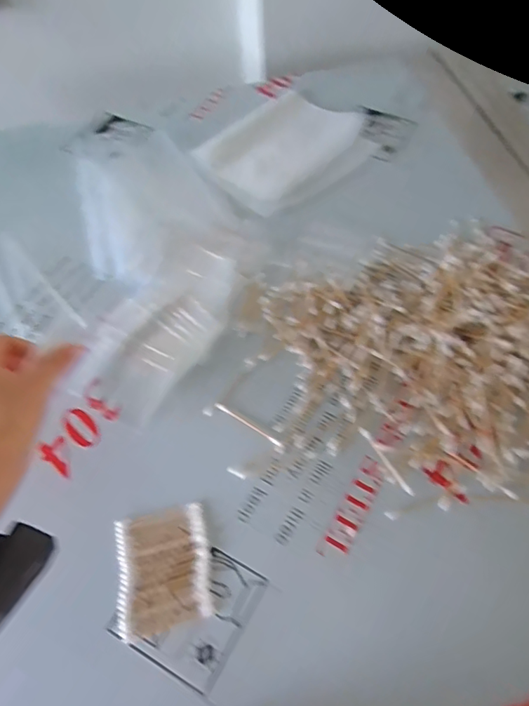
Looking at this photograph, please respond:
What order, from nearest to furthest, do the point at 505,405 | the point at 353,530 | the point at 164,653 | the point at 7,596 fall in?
the point at 7,596, the point at 164,653, the point at 353,530, the point at 505,405

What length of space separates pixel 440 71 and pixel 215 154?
38.1cm

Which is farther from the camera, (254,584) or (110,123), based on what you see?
(110,123)

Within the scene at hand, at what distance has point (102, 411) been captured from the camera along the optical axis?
0.487m

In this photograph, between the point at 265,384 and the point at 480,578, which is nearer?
the point at 480,578

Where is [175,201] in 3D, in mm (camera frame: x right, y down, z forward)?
(-105, -179, 610)

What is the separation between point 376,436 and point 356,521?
7.8 cm

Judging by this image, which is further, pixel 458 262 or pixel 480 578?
pixel 458 262

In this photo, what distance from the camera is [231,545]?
0.427m

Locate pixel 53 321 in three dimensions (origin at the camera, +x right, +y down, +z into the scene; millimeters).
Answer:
(-219, -32, 538)

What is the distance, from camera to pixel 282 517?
437 millimetres

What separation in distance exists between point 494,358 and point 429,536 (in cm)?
17.2

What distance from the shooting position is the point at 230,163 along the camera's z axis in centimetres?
64.9

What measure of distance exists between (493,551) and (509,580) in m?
0.023

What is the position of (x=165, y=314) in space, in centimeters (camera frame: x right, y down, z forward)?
(-10.1, -3.9, 53.1)

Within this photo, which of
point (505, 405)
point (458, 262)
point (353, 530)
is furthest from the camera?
point (458, 262)

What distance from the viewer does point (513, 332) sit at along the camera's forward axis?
1.604ft

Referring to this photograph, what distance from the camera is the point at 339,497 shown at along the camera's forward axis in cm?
44.5

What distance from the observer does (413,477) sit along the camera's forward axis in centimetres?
45.0

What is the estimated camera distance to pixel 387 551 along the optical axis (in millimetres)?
421

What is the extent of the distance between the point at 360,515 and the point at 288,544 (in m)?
0.065

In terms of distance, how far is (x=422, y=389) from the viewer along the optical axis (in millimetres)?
480

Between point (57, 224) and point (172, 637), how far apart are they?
446mm
